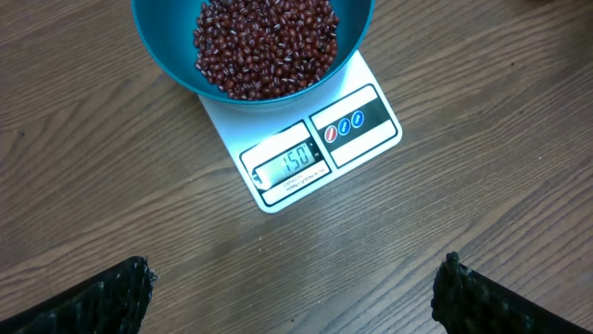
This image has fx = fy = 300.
What's the camera depth reading for the scale seen at <365, 118>? Answer: It's 11.0 inches away.
Can you tell how far the display seen at <292, 160> is from the camera? Answer: Roughly 10.9 inches.
How far does the spot at <220, 272> lie from the point of view of this shot? Answer: About 11.1 inches.
please estimate depth for the spot at <533, 160> Answer: Around 11.7 inches.
I'd like the distance from the camera to the spot at <334, 132>. Answer: Somewhere near 11.0 inches.
